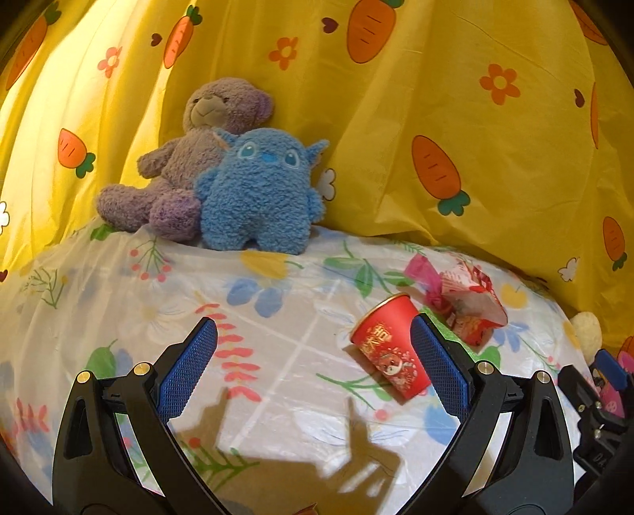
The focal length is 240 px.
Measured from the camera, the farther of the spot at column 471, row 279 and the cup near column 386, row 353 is the spot at column 471, row 279.
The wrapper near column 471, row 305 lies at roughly 23.4 cm from the camera.
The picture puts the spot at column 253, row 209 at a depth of 32.1 cm.
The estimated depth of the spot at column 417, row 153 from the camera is 37.3 cm.
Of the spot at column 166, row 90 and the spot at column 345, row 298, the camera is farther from the spot at column 166, row 90.
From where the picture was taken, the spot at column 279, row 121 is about 42.6 cm away.
